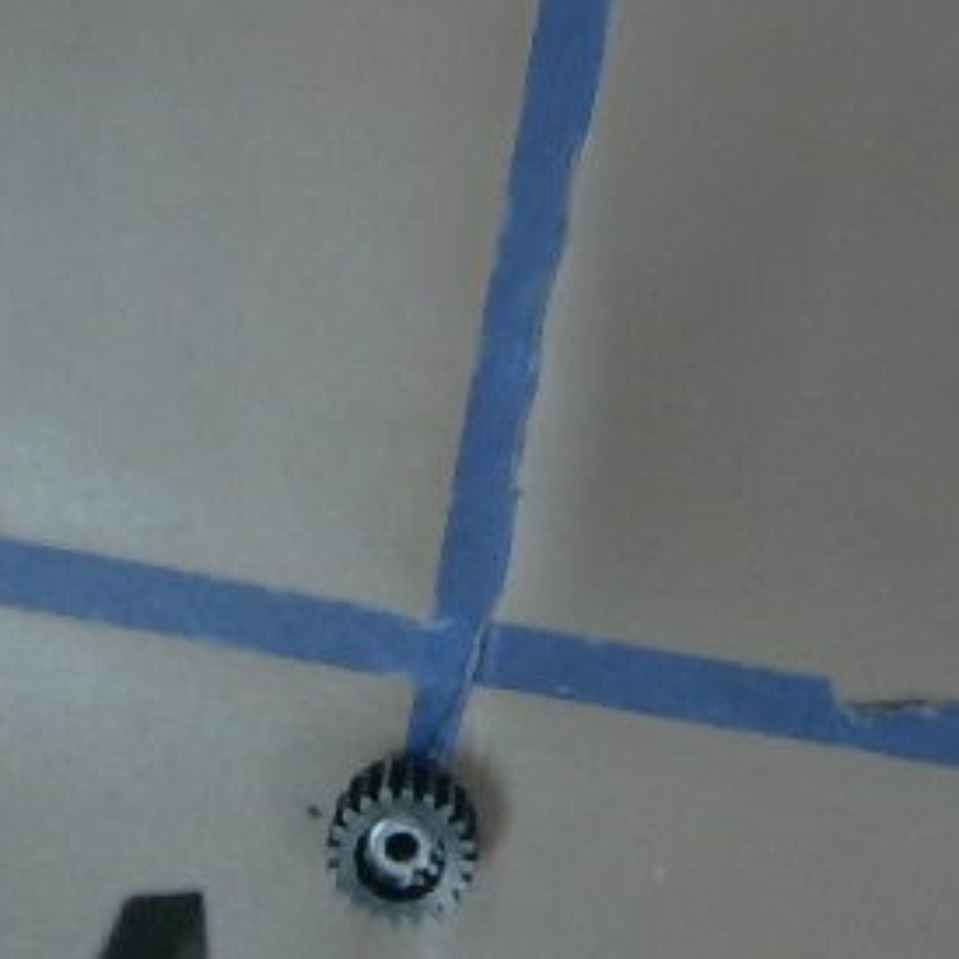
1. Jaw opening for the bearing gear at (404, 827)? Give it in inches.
Maybe 0.8 in.
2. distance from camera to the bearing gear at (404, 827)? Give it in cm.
23.5 cm, roughly.
